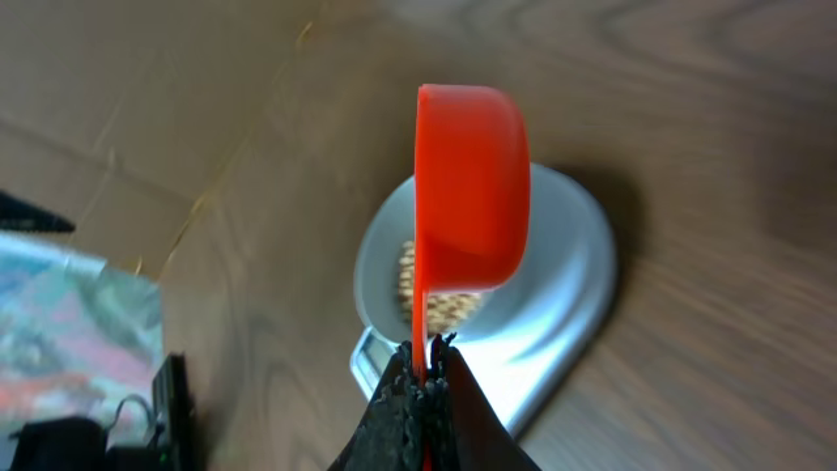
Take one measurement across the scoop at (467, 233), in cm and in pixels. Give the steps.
Actual size ≈ 2.9 cm
Endpoints: (416, 233), (526, 235)
Size in pixels = √((526 - 416)² + (235 - 233)²) = 110 px
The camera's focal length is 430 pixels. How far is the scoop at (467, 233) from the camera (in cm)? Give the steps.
Depth = focal length × actual size / size in pixels = 430 × 2.9 / 110 = 11.3 cm
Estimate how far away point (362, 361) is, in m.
0.36
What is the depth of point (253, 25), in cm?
85.8
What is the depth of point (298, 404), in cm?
42.7
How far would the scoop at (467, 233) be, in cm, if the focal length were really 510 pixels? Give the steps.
Depth = focal length × actual size / size in pixels = 510 × 2.9 / 110 = 13.4 cm
